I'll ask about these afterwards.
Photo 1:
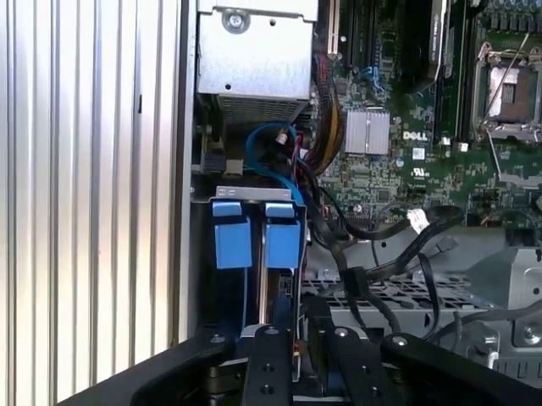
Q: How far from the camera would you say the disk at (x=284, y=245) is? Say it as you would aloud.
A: twenty centimetres
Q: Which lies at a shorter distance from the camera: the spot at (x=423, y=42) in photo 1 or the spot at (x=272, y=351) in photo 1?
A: the spot at (x=272, y=351) in photo 1
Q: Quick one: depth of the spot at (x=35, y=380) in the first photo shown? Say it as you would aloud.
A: thirty-four centimetres
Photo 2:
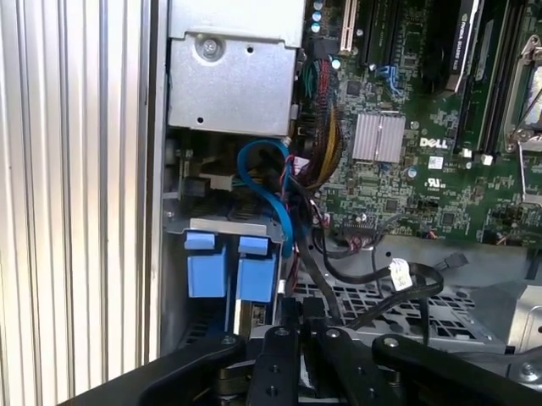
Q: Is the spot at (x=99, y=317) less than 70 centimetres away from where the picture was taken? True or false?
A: true
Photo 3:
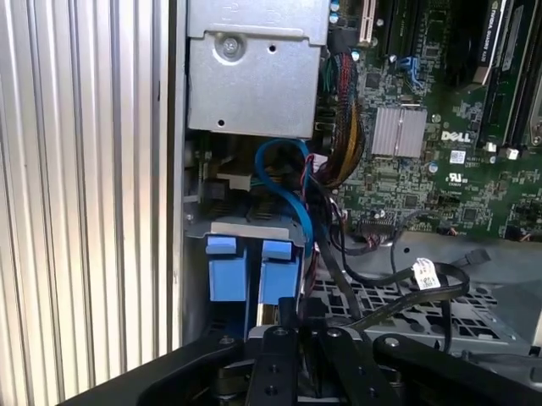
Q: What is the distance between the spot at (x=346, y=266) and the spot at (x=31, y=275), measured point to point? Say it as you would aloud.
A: thirty-five centimetres
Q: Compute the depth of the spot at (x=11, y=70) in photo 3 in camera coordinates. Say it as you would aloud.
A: thirty-two centimetres
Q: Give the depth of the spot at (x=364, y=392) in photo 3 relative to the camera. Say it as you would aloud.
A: eight centimetres
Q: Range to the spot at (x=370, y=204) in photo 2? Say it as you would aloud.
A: thirty-two centimetres
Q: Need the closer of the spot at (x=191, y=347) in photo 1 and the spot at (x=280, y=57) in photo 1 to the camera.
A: the spot at (x=191, y=347) in photo 1
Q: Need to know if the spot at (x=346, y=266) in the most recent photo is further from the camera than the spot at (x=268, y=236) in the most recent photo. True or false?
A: true
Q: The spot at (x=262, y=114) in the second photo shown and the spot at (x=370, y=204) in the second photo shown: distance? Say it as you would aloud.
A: nineteen centimetres
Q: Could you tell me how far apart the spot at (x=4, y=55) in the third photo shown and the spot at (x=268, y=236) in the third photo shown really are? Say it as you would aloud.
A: thirty-three centimetres
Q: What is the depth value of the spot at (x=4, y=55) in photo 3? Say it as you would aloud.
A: thirty-two centimetres
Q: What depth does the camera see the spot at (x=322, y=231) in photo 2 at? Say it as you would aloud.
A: thirty-three centimetres
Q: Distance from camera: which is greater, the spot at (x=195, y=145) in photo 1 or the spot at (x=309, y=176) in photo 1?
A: the spot at (x=309, y=176) in photo 1
